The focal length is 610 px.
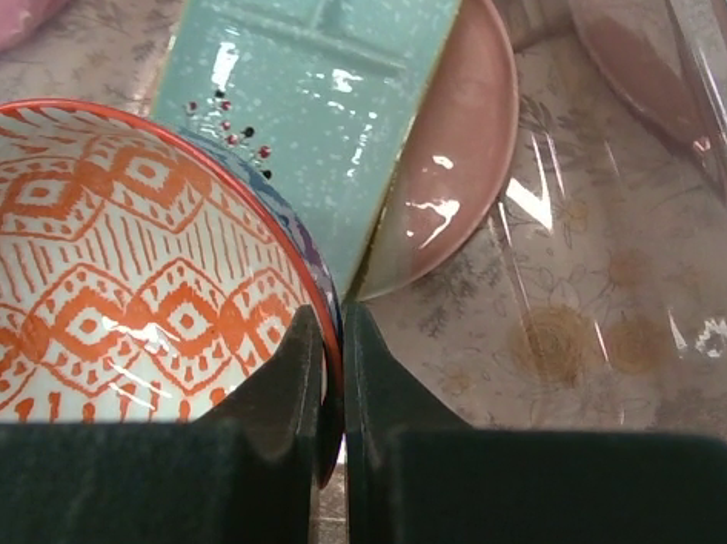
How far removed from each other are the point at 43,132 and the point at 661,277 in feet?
0.922

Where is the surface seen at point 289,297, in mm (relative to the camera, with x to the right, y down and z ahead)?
(-19, 6, 157)

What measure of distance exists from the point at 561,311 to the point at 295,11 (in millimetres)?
206

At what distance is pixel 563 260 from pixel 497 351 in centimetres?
5.8

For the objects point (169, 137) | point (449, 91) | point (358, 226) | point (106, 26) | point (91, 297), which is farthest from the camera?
point (106, 26)

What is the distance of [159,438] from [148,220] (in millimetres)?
136

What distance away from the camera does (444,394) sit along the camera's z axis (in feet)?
1.087

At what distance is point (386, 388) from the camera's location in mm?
91

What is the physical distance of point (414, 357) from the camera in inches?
13.19

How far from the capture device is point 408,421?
0.258 feet

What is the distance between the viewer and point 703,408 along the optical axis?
0.301 m

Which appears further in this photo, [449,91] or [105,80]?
[105,80]

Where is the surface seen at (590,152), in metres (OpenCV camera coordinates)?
(0.116, -0.061, 0.310)

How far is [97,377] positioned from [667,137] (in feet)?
0.790

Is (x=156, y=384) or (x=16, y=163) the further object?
(x=156, y=384)

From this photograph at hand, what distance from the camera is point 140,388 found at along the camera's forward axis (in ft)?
0.557

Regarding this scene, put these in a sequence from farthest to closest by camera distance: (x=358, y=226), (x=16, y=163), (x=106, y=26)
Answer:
(x=106, y=26), (x=358, y=226), (x=16, y=163)

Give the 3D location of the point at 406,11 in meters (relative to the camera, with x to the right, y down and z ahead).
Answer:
(0.021, -0.126, 0.287)

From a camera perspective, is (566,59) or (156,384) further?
(566,59)

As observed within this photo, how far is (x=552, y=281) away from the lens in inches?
12.46

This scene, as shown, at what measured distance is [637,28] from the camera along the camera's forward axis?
30.3 centimetres

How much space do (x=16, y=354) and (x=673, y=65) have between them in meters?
0.277

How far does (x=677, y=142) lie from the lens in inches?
10.00
